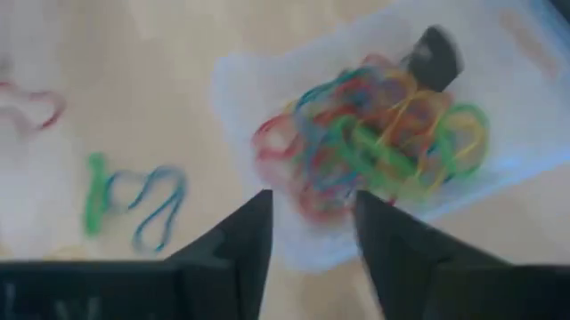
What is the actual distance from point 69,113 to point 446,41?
0.35 metres

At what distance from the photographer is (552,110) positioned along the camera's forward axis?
0.728 ft

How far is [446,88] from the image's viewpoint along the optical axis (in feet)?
0.78

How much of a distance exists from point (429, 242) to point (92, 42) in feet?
1.20

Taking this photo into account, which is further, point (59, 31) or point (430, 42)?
point (59, 31)

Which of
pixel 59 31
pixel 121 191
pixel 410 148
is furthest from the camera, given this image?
pixel 59 31

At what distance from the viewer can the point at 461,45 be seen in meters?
0.24

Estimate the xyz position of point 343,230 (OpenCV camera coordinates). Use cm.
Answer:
(4.7, 5.6, 22.4)

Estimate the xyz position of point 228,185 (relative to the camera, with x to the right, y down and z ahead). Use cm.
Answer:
(-4.6, 2.2, 24.7)

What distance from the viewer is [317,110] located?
236 millimetres

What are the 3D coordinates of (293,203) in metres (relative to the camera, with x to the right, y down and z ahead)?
(0.008, 0.036, 0.234)

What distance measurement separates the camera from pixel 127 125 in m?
0.28

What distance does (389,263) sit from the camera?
0.254ft

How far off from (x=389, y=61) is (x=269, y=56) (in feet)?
0.35

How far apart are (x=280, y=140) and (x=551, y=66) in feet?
0.74

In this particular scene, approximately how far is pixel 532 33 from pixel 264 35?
8.98 inches

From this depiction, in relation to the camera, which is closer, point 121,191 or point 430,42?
point 430,42

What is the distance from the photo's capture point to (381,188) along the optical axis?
8.72 inches

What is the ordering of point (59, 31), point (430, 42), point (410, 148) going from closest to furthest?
point (410, 148), point (430, 42), point (59, 31)

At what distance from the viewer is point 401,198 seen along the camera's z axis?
222 millimetres

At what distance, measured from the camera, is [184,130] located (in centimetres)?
26.5

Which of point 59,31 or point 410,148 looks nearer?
point 410,148

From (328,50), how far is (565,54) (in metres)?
0.19
